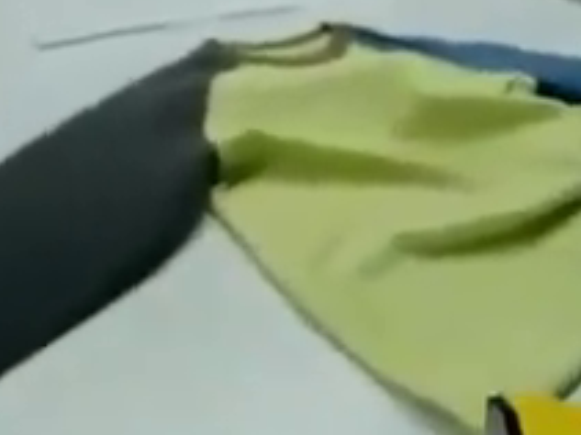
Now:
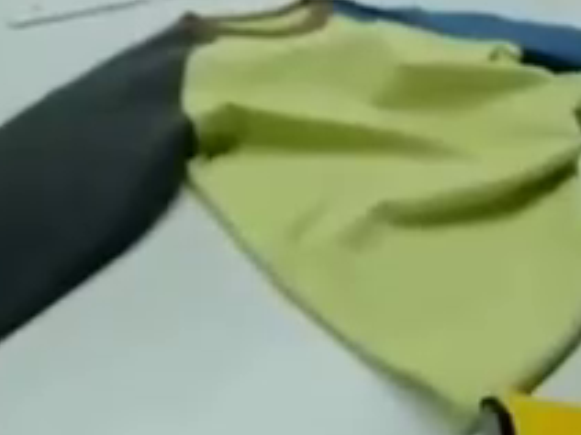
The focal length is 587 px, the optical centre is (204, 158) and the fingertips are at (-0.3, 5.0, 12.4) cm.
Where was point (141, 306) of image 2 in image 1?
[165, 329]
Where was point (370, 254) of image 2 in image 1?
[389, 283]
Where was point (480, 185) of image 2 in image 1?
[495, 217]
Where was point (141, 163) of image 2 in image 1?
[165, 189]
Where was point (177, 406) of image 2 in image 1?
[199, 426]
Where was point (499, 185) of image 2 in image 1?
[514, 217]
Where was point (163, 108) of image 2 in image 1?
[187, 134]
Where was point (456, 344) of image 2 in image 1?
[471, 371]
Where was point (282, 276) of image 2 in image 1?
[303, 303]
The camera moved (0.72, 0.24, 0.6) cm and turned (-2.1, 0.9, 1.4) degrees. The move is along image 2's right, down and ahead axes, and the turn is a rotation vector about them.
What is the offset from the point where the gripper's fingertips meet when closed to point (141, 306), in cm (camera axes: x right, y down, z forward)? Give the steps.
Match in image 1: (165, 329)
Lens distortion: small
Corrected for the turn = (165, 329) rotated by (2.1, -0.9, -1.4) degrees = (160, 307)
Parallax in x = 160 − 141 = 19 px
Pixels from centre = 160 − 204 = -44 px
Depth = (focal length × move right − pixels from centre × move ahead) / parallax = (587 × 0.72 − (-44) × 0.6) / 19 = (422.64 − (-26.4)) / 19 = 449.04 / 19 = 23.6 cm
Right of the camera ≈ -2.6 cm
Down from the camera ≈ 6.1 cm
From the fingertips = (right, down, depth) − fingertips = (-2.6, 6.1, 23.6) − (-0.3, 5.0, 12.4) = (-2.3, 1.1, 11.2) cm
Between the fingers? no
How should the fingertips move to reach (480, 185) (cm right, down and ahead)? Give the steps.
Match in image 1: (495, 217)
Lens distortion: too large to triangulate
Depth by eye ≈ 27.4 cm
Right of the camera ≈ 14.0 cm
Down from the camera ≈ 1.4 cm
From the fingertips = (right, down, depth) − fingertips = (14.0, 1.4, 27.4) − (-0.3, 5.0, 12.4) = (14.3, -3.6, 15.0) cm
Between the fingers? no
